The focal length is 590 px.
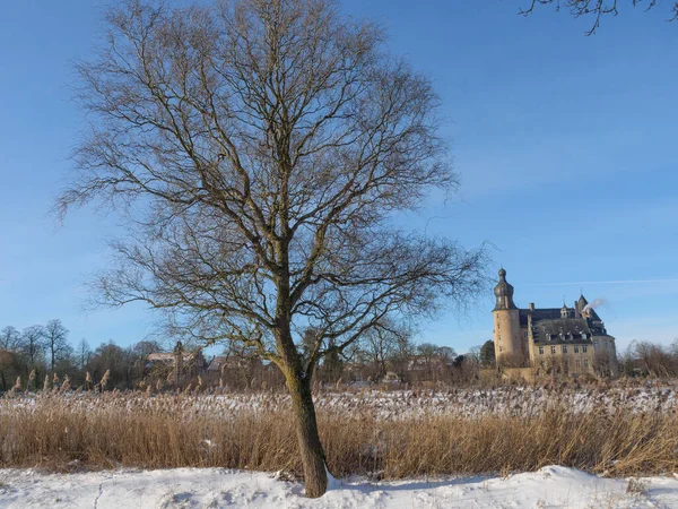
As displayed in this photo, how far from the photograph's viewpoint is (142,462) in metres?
8.09

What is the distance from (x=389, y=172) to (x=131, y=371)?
1803 centimetres

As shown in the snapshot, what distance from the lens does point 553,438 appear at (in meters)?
7.88

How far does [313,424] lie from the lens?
254 inches

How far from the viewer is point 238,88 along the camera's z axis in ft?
22.0

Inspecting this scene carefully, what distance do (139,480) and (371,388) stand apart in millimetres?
3666

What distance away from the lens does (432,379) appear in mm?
12250

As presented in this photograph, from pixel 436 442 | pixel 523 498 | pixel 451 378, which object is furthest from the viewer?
pixel 451 378

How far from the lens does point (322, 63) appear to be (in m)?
6.75

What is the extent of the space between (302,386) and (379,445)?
1.99 metres

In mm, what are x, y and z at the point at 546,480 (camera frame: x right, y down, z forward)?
(2330, 2533, 6656)

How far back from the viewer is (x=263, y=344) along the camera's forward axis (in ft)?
22.4

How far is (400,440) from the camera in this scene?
7.82 meters

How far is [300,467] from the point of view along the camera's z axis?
7.50 meters

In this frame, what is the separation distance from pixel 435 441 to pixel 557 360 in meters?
57.5

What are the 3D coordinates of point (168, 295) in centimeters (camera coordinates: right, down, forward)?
(-186, 45, 646)

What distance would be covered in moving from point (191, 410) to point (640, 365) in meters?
13.7

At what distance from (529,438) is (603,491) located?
145 centimetres

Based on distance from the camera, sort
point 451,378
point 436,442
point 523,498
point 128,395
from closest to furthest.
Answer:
point 523,498, point 436,442, point 128,395, point 451,378

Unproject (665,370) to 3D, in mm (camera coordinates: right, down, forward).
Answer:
(5598, 1989, 10172)

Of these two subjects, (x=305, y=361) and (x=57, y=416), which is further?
(x=57, y=416)

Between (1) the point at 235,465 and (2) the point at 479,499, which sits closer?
(2) the point at 479,499

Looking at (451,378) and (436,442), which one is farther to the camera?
(451,378)
